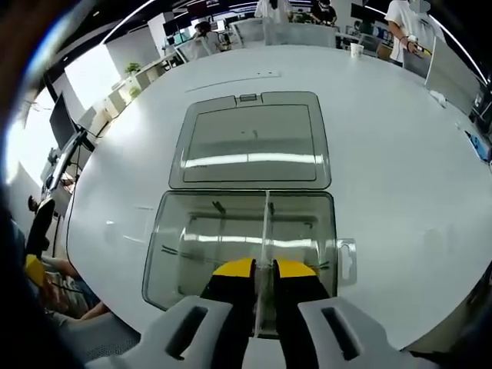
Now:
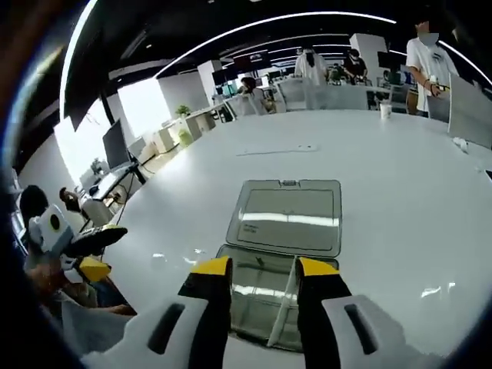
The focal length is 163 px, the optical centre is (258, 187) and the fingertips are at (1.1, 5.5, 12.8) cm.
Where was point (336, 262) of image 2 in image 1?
[327, 194]
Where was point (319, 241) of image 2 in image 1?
[297, 170]
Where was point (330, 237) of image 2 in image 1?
[313, 164]
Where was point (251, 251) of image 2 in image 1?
[205, 194]
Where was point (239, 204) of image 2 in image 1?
[183, 134]
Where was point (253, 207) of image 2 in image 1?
[201, 137]
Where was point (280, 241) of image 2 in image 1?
[242, 175]
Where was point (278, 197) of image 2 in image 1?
[234, 117]
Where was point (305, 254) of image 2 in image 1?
[281, 187]
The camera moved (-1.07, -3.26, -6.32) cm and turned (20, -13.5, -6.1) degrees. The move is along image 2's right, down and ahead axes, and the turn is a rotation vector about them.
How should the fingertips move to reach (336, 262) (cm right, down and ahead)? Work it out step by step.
Match in image 1: (327, 194)
Lens distortion: too large to triangulate
Estimated depth ≈ 16.5 cm
Right of the camera ≈ 9.4 cm
Down from the camera ≈ 9.0 cm
Offset = (right, down, depth) - fingertips = (9.4, 9.0, 16.5) - (1.1, 5.5, 12.8) = (8.3, 3.5, 3.7) cm
Between the fingers? no
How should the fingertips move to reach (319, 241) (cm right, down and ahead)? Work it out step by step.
Match in image 1: (297, 170)
Lens distortion: too large to triangulate
Estimated depth ≈ 19.8 cm
Right of the camera ≈ 8.2 cm
Down from the camera ≈ 7.1 cm
Offset = (right, down, depth) - fingertips = (8.2, 7.1, 19.8) - (1.1, 5.5, 12.8) = (7.1, 1.6, 7.0) cm
Between the fingers? no
